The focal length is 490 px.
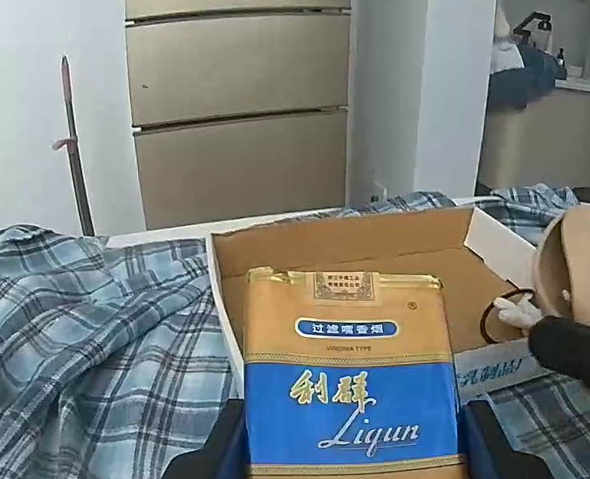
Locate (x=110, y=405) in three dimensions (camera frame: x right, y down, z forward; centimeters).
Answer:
(-11.1, 9.4, 26.1)

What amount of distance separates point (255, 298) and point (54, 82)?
1.557m

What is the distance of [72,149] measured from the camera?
1.185 m

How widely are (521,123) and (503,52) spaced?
23.6cm

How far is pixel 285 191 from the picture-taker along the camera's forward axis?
1.229 m

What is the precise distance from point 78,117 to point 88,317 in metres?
1.332

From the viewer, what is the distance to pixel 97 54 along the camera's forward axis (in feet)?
4.541

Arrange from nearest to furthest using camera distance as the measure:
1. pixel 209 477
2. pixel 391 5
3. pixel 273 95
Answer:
pixel 209 477, pixel 273 95, pixel 391 5

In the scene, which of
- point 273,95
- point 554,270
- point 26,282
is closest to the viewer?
point 554,270

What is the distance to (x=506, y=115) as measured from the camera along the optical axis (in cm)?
143.0

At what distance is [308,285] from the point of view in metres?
0.128

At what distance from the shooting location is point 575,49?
1.847 meters

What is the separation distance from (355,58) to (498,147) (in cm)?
59.8

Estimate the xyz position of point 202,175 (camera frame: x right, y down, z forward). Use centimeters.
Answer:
(-22.2, -15.3, 114.6)

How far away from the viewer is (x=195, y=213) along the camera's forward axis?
46.48 inches

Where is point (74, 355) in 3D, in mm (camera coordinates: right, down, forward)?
(-135, 66, 269)

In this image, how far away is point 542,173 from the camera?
1.539 metres

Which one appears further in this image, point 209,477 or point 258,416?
point 258,416

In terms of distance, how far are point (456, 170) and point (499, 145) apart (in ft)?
0.645

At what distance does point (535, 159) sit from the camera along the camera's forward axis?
1.500 meters

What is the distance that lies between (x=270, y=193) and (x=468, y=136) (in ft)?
2.142

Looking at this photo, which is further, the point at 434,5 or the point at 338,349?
the point at 434,5
